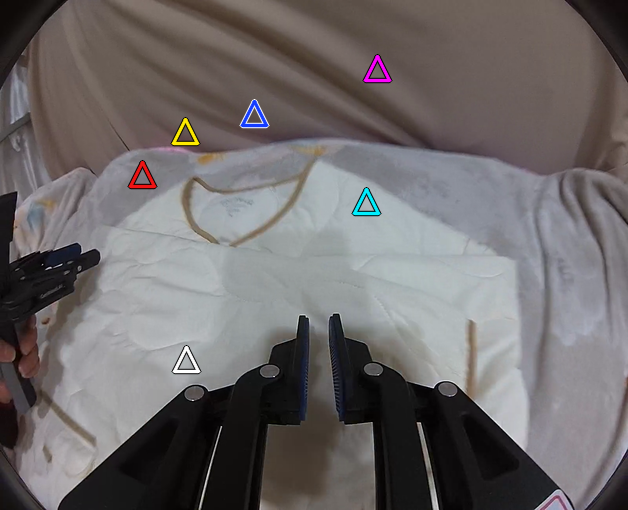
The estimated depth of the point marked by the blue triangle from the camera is 33.6 centimeters.
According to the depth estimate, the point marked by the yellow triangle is 37.7 centimeters from the camera.
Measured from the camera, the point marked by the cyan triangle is 22.7 centimeters away.
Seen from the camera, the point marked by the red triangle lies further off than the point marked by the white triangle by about 22.6 centimeters.
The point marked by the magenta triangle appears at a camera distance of 24.6 centimeters.
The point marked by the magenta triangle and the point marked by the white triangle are 38.9 centimeters apart.
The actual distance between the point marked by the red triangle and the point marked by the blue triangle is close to 25.2 centimeters.
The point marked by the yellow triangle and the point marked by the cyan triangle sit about 39.7 centimeters from each other.
